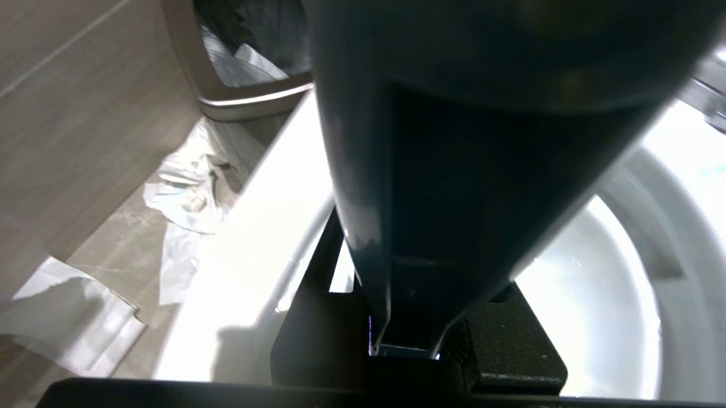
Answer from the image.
Prompt: I'd like the distance from the camera to point 689,129. Answer in m.
Response: 0.249 m

Prompt: I want to know how far point 203,191 is from point 689,129. Answer in m.
Response: 0.632 m

Prompt: Find the distance between point 49,374 and point 526,322. Answer in m.
Response: 0.712 m

Prompt: Estimate how far from the lens point 526,322 is. Answer in m.
Response: 0.079 m

